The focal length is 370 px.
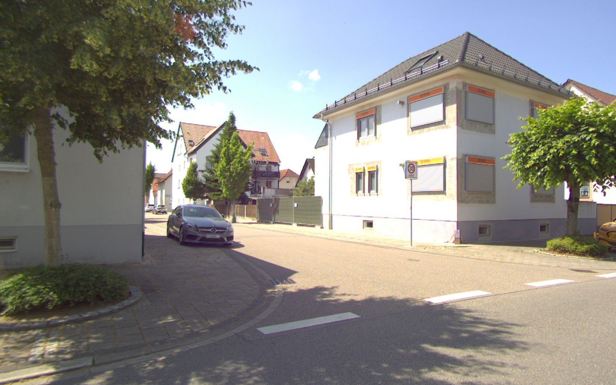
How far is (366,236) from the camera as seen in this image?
16.4 m

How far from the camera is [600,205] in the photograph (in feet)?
73.5

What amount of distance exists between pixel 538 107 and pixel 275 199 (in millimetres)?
19299

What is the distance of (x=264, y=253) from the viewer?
35.7 ft

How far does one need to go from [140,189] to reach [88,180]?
1.19 meters

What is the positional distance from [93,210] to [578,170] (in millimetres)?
13810

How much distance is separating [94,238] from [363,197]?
14.0 m

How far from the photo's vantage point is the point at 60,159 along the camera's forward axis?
781 centimetres

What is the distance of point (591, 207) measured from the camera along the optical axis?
21.8 meters

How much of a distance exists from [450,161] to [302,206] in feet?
38.6

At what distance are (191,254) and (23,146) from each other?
177 inches

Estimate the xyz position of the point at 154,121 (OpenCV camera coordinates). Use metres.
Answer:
(-2.85, -1.27, 6.72)

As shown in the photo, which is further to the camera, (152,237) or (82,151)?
(152,237)

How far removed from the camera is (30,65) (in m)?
3.70

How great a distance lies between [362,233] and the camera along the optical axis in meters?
17.8

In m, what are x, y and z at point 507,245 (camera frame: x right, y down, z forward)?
(7.60, 1.93, 14.35)

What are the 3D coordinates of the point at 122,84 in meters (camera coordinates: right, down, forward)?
(-2.24, -1.25, 4.37)

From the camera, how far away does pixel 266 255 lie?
10631mm

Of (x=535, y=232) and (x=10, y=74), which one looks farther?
(x=535, y=232)

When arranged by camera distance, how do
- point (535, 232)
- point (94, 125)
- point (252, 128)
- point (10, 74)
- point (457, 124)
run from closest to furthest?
point (10, 74)
point (94, 125)
point (457, 124)
point (535, 232)
point (252, 128)

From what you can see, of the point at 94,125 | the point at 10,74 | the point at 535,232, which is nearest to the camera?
the point at 10,74

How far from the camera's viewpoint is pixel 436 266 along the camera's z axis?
885cm

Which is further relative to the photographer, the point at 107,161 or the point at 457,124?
the point at 457,124
